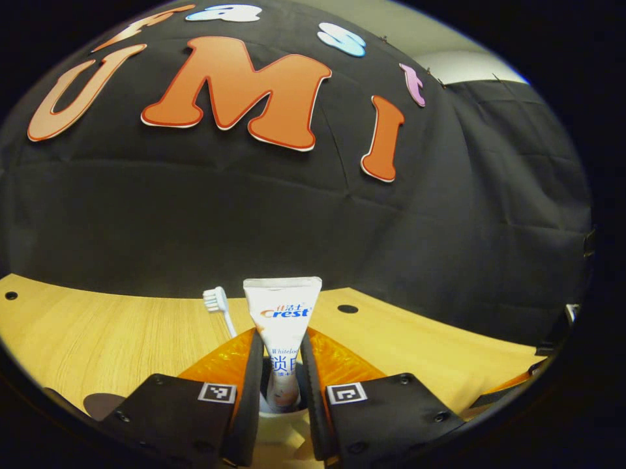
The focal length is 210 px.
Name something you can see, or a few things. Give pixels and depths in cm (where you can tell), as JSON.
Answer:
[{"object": "toothpaste", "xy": [281, 326], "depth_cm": 11.6}, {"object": "toothbrush", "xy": [219, 307]}]

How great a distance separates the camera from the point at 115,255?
286mm

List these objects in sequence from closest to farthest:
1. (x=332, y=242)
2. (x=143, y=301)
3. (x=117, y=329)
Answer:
(x=117, y=329), (x=143, y=301), (x=332, y=242)

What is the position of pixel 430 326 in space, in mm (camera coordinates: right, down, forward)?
(360, 297, 493)

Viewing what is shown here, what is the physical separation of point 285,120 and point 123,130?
351mm

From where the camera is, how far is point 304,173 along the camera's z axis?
0.479 meters

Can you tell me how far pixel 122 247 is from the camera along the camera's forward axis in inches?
11.58

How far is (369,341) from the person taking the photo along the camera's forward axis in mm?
399

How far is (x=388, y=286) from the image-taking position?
819 mm

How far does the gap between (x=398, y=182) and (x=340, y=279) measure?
1.447 feet

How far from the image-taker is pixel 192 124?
11.87 inches

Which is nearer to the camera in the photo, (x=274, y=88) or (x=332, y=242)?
(x=274, y=88)

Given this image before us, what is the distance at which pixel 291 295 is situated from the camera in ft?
0.407

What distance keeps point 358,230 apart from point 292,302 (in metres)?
0.553

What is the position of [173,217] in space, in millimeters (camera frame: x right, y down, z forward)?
(-274, -40, 348)

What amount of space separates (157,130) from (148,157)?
6.5 centimetres

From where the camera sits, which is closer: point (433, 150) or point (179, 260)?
point (179, 260)

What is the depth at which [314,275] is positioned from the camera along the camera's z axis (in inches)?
23.99
